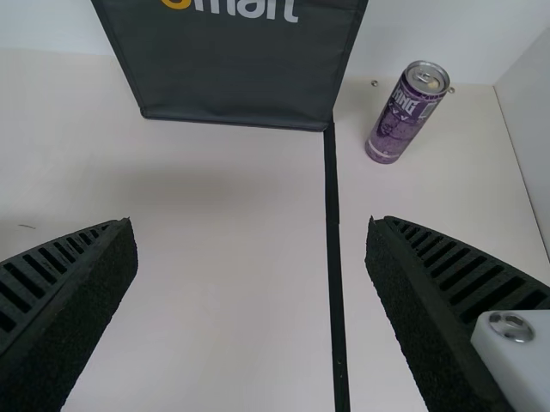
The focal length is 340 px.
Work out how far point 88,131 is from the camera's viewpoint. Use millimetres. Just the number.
510

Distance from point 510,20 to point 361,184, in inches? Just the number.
13.2

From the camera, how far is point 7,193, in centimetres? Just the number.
46.0

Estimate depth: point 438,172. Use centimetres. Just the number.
52.4

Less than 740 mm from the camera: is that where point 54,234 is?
Yes.

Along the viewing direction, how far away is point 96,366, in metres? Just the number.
0.379

